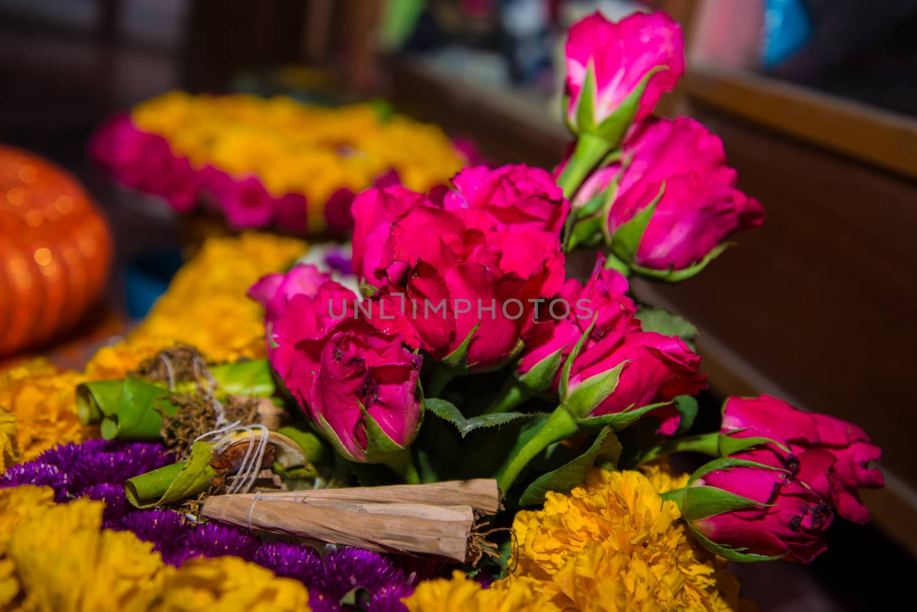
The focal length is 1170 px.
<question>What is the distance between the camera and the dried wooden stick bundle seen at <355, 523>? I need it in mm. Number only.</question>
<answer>283</answer>
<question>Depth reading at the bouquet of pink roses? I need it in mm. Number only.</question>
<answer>280</answer>
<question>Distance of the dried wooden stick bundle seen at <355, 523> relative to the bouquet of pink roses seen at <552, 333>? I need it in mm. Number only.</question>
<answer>66</answer>
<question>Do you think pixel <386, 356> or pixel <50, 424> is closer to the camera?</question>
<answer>pixel <386, 356></answer>
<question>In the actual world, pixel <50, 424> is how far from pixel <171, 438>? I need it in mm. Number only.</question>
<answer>39</answer>
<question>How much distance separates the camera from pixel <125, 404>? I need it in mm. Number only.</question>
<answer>308</answer>
